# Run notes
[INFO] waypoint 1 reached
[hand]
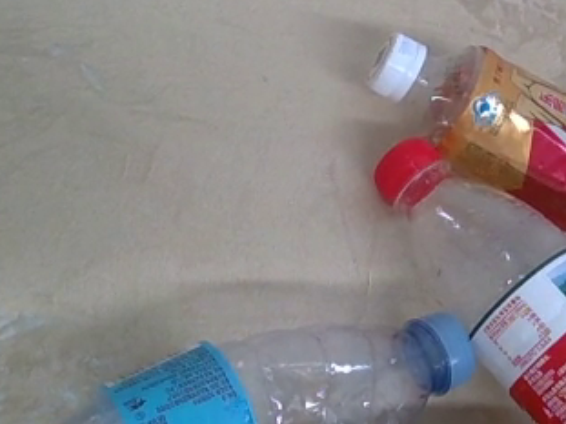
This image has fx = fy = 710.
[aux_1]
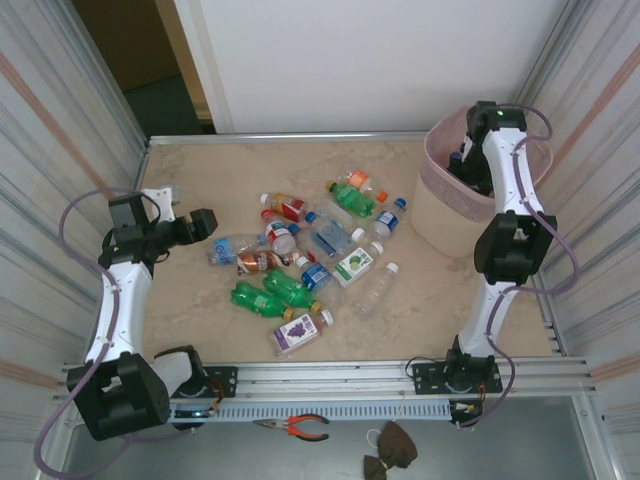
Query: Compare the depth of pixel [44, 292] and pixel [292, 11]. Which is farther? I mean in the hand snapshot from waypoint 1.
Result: Pixel [292, 11].
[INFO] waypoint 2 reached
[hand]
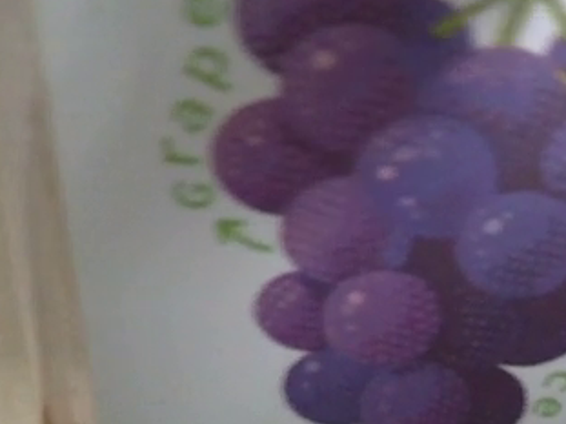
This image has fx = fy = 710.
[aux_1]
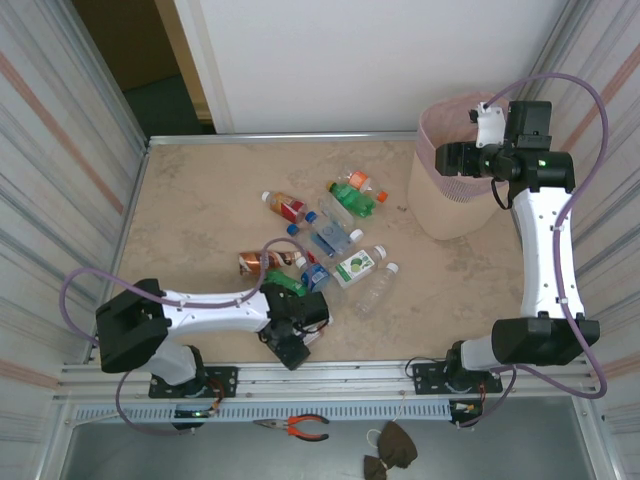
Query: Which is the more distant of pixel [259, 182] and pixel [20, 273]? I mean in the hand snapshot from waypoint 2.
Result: Pixel [20, 273].
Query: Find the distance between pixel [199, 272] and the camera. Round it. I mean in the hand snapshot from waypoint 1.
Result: About 30 centimetres.
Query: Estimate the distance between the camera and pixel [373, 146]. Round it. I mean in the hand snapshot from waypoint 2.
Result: About 5 centimetres.
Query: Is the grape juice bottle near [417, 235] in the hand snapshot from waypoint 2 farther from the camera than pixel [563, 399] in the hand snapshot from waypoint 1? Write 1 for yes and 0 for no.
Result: 0
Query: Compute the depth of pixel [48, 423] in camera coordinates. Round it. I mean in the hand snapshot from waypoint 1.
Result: About 26 centimetres.
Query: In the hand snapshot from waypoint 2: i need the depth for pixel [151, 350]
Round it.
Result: About 6 centimetres.
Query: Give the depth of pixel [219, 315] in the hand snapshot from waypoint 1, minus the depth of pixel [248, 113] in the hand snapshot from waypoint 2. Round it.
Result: 25 centimetres.
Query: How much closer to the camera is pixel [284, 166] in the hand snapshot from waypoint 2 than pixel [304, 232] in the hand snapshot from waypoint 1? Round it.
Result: 27 centimetres.
